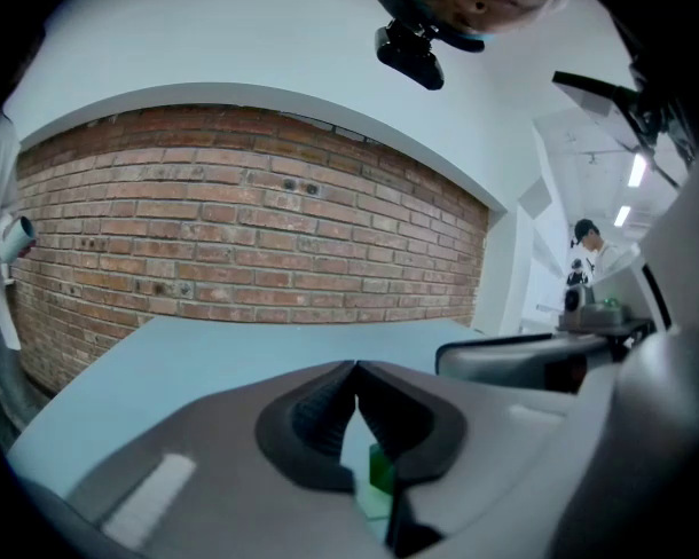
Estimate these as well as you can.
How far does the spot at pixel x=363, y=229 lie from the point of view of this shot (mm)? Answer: 570mm
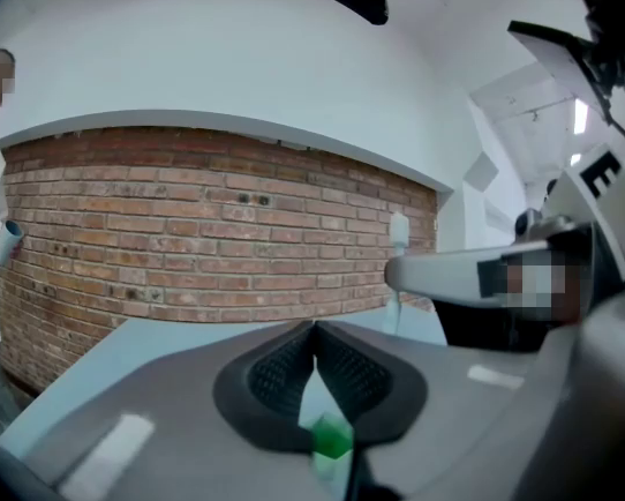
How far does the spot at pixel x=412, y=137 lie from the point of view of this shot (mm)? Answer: 664mm
